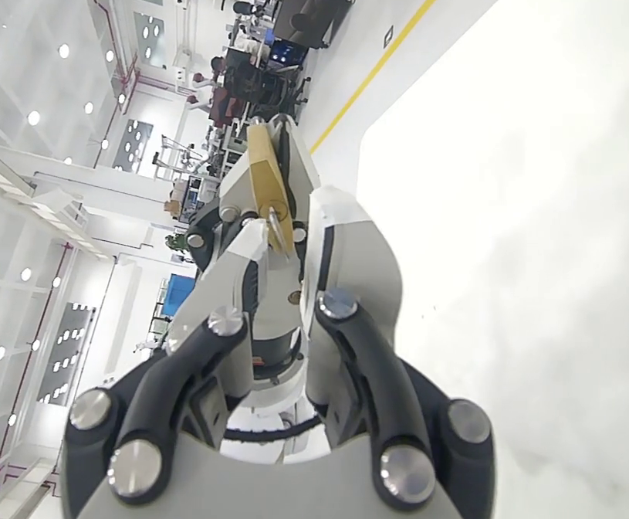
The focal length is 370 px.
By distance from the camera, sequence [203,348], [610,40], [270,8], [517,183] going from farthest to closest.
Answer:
[270,8]
[517,183]
[610,40]
[203,348]

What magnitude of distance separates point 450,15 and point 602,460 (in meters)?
2.07

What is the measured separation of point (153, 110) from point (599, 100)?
22.089ft

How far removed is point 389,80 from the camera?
2.29 meters

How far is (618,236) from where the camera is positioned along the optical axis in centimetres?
27.5

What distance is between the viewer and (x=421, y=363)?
451mm

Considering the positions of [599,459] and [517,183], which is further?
[517,183]

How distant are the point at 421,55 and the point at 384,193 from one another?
1755 mm

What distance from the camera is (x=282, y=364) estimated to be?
0.24 meters

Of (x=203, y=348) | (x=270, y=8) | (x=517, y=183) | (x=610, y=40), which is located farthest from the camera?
(x=270, y=8)

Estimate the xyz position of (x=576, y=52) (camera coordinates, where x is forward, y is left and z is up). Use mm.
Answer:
(319, -225, 176)

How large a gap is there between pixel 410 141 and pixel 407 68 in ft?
5.96

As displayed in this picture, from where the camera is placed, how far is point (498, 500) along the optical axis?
1.077ft

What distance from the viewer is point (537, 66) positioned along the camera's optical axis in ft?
1.17

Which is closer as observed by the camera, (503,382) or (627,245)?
(627,245)

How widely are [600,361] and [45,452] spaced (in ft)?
24.86

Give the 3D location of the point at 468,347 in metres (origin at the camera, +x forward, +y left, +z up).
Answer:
(0.390, -0.148, -0.082)

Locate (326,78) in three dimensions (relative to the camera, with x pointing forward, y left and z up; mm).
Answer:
(3712, -158, 1891)

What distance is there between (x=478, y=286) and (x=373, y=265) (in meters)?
0.32

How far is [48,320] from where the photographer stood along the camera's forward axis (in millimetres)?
5493

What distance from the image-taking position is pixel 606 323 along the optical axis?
0.28 m

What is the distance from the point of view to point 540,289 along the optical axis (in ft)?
1.07

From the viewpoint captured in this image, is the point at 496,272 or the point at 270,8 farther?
the point at 270,8
